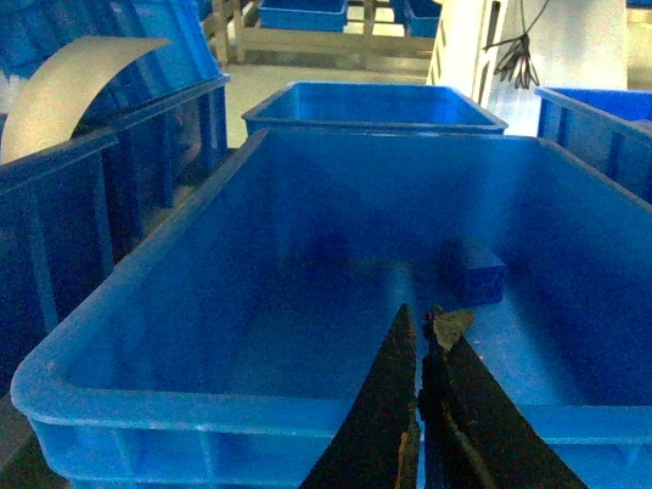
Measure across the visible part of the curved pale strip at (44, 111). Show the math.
True size ≈ 16.3 cm
Opposite edges: (0, 155), (120, 38)
Size in the image = √((120 - 0)² + (155 - 38)²) = 168 px
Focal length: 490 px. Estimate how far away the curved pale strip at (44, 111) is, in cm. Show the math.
Distance from the camera = focal length × true size / size in the image = 490 × 16.3 / 168 = 47.5 cm
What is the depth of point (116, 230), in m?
0.546
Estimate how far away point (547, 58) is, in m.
1.173
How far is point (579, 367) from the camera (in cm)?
41.7
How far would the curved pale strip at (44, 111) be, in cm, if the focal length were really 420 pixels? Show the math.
Distance from the camera = focal length × true size / size in the image = 420 × 16.3 / 168 = 40.8 cm
